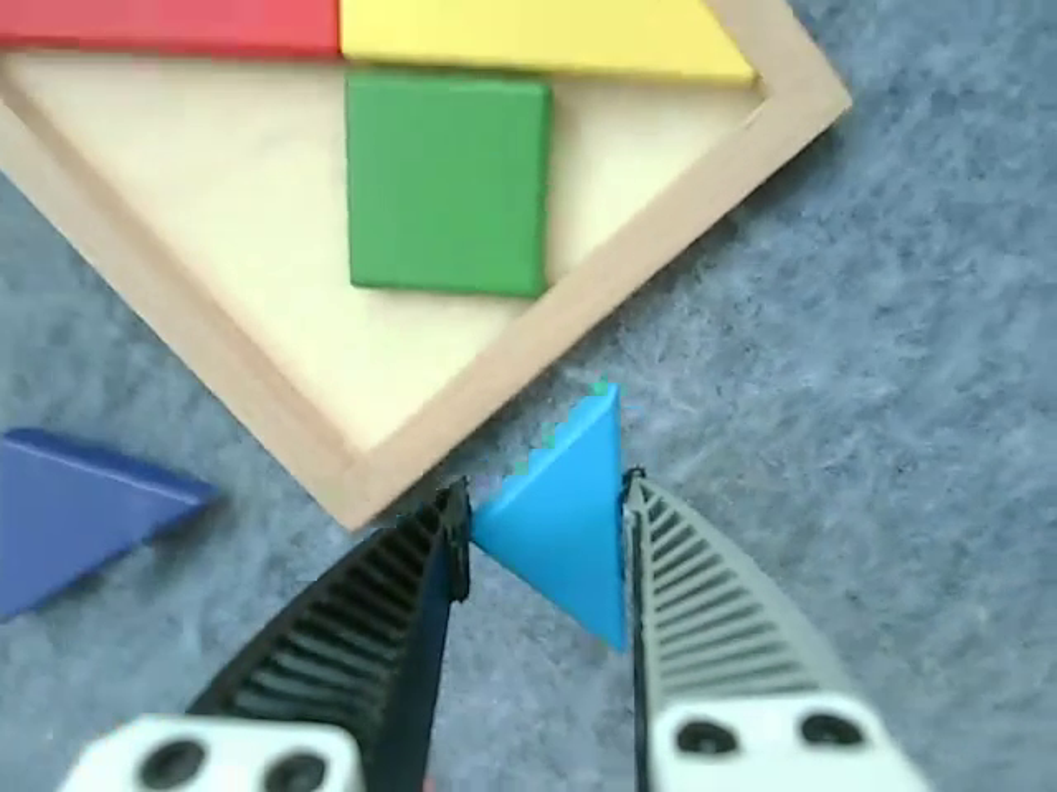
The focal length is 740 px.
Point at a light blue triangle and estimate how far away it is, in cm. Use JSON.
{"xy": [562, 532], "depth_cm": 11.8}
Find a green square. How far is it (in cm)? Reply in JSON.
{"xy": [446, 182], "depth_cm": 13.2}
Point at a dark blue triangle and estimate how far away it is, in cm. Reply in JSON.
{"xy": [66, 512], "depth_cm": 16.0}
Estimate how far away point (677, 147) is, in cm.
13.3
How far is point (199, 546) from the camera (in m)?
0.168
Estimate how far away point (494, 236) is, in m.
0.133
